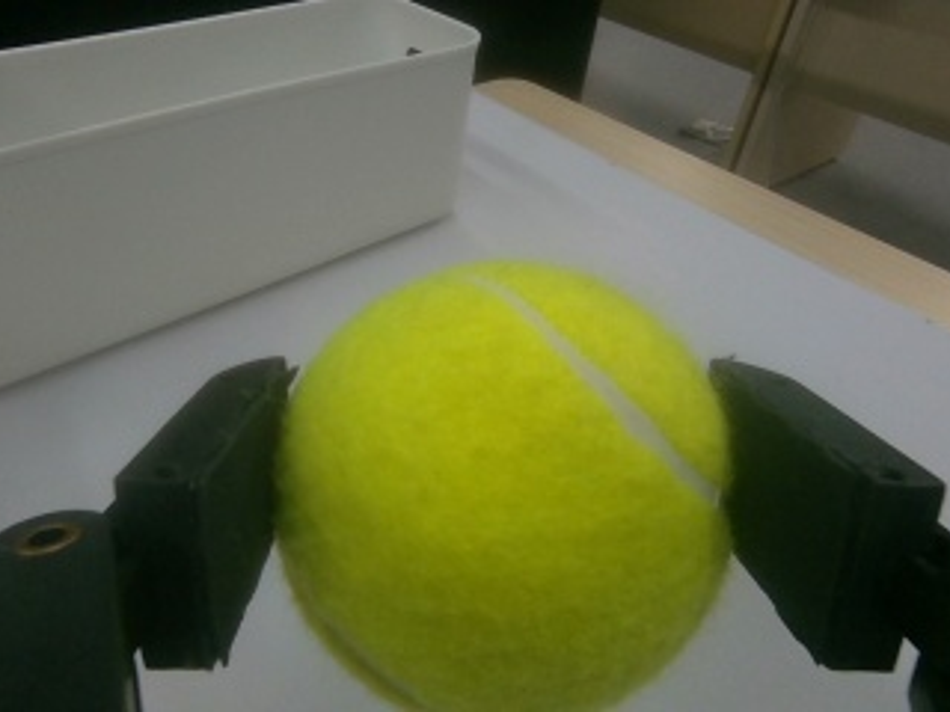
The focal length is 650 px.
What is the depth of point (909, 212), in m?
1.760
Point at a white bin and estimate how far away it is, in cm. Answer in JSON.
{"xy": [78, 185], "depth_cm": 22.3}
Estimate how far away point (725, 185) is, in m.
0.451
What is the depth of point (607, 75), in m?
2.423
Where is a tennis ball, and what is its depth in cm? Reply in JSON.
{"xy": [503, 473], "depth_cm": 6.3}
